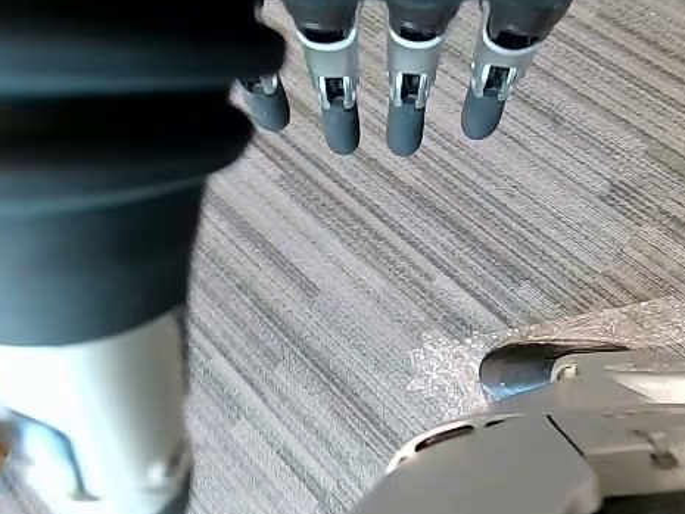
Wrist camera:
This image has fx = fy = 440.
Q1. Depth of the surface at (292, 214) minus depth of the surface at (466, 330)? Round it. Answer in a sentence.
A1. Depth-wise, the surface at (292, 214) exceeds the surface at (466, 330) by 0.11 m.

Q2. Depth of the surface at (648, 463) minus depth of the surface at (36, 287)? Round it. Answer in a sentence.
A2. Depth-wise, the surface at (648, 463) exceeds the surface at (36, 287) by 0.04 m.

Q3. Depth of the surface at (603, 125) minus depth of the surface at (330, 78)? Round it. Answer in a sentence.
A3. Depth-wise, the surface at (603, 125) exceeds the surface at (330, 78) by 0.43 m.

Q4. What distance separates the surface at (36, 287) from the surface at (648, 463)? Round it. Reply in plain English.
A4. Straight-line distance, the surface at (36, 287) to the surface at (648, 463): 0.17 m.

Q5. camera to the surface at (24, 365) distance pls
Round it. Answer in a sentence.
A5. The camera's distance to the surface at (24, 365) comes out to 0.10 m.

